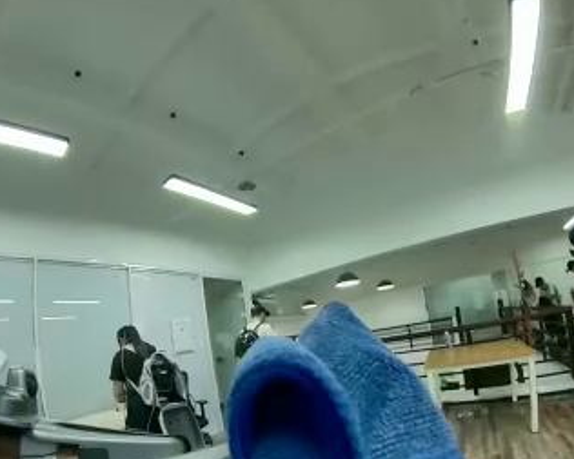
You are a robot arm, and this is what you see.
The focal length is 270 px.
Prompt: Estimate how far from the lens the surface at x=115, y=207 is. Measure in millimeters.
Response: 3305 mm

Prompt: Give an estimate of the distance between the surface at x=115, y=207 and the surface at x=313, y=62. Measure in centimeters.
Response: 280.7 cm

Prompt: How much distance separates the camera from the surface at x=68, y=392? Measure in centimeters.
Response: 196.0 cm

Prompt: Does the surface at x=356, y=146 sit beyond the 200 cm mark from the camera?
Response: yes

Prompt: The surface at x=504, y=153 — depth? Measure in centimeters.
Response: 300.5 cm

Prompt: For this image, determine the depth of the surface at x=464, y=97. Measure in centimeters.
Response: 285.2 cm

